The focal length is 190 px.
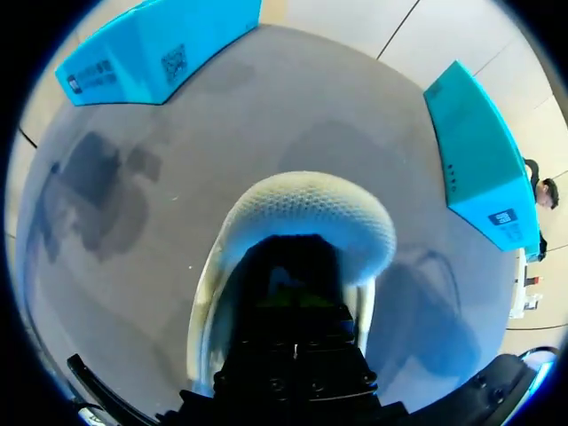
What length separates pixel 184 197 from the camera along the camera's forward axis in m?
0.142

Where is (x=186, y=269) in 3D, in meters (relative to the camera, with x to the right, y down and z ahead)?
(-0.089, 0.042, 0.130)

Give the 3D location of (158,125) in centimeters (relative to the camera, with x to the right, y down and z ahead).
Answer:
(-15.6, -10.5, 14.9)

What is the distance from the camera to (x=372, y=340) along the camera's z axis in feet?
0.483

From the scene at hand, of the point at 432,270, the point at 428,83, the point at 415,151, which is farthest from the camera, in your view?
the point at 428,83

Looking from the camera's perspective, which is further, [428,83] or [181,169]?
[428,83]

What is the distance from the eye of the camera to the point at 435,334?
16.3 cm

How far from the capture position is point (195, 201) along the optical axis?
0.471ft

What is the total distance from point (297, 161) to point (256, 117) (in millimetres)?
68

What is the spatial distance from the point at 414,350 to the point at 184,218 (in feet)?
0.958

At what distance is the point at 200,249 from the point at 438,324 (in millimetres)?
298

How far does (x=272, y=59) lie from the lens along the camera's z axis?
0.677 ft

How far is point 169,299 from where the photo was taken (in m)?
0.120

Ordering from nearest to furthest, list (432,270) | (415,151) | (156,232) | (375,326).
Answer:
(156,232) → (375,326) → (432,270) → (415,151)

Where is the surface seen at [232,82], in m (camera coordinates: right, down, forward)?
(-0.080, -0.171, 0.181)

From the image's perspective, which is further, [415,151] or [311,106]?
[415,151]

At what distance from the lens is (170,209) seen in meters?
0.137

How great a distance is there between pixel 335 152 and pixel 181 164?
0.155m

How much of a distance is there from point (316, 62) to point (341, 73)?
0.144 feet

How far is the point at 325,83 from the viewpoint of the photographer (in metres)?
0.211

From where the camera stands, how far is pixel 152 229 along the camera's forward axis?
12.9cm

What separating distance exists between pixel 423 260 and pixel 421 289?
0.115ft

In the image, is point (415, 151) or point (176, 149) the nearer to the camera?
point (176, 149)
